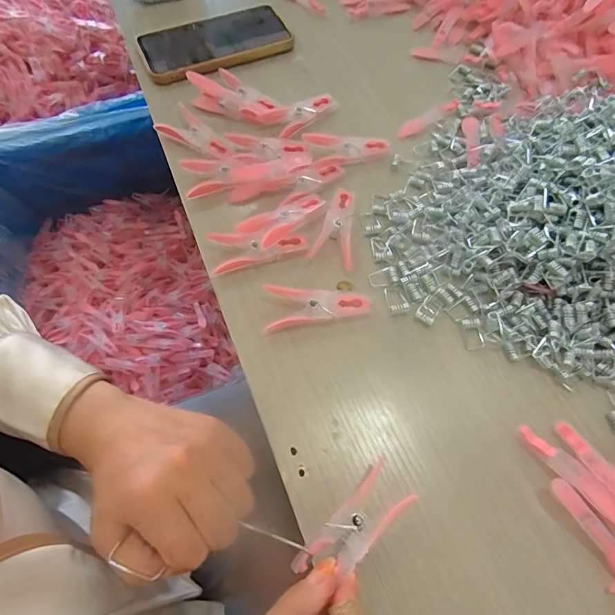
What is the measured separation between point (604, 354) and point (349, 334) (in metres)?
0.179

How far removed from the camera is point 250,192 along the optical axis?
36.3cm

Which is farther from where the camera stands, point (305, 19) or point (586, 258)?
point (305, 19)

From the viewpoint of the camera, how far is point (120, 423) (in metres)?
0.267

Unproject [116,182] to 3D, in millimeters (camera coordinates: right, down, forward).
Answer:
(-444, -291, 984)

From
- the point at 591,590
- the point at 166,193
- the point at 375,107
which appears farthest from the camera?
the point at 166,193

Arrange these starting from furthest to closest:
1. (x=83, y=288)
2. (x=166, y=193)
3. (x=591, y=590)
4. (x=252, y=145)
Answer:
(x=166, y=193)
(x=83, y=288)
(x=252, y=145)
(x=591, y=590)

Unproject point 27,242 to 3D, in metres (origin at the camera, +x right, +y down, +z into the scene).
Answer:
(-0.628, -0.146, 0.949)

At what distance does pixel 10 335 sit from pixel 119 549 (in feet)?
0.586

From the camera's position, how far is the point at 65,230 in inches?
37.29

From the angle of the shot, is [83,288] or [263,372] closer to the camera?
[263,372]

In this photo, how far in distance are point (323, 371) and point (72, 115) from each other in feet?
2.812

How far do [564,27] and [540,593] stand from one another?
512 mm

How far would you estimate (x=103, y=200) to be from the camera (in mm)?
974

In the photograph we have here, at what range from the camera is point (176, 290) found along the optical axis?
85.2 cm

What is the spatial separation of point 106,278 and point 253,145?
2.028 ft

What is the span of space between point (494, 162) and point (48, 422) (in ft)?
1.267

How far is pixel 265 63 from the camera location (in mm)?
449

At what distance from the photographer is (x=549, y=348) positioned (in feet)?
0.990

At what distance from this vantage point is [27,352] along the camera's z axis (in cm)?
29.9

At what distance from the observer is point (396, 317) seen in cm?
31.9

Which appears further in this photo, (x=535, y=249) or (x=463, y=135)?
(x=463, y=135)

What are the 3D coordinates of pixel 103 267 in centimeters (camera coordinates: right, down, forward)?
(-43.1, -8.4, 89.5)
